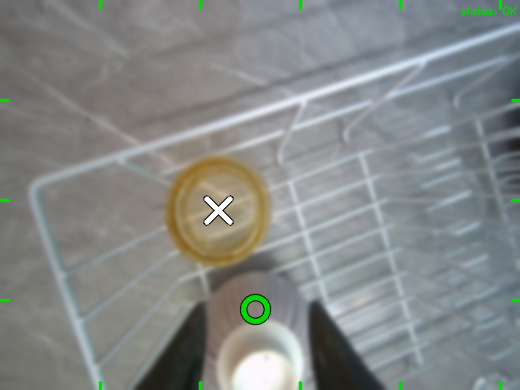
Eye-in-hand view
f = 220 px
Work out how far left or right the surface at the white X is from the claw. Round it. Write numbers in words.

left four centimetres

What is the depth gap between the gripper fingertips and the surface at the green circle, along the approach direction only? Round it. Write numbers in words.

six centimetres

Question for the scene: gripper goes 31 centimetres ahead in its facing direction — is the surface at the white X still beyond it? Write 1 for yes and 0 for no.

0

